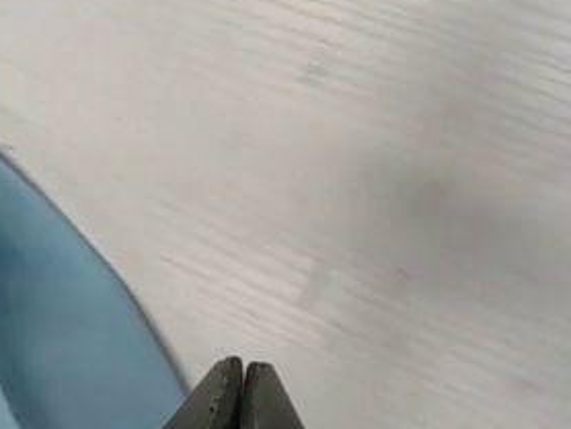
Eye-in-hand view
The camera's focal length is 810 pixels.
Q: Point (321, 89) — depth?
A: Approx. 0.219m
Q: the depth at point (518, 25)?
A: Approx. 0.207m
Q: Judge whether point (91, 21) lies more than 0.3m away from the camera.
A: No
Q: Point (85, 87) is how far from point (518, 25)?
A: Approx. 0.118m
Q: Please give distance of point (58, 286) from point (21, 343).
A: Approx. 0.021m
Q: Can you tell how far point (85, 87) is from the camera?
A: Approx. 0.231m
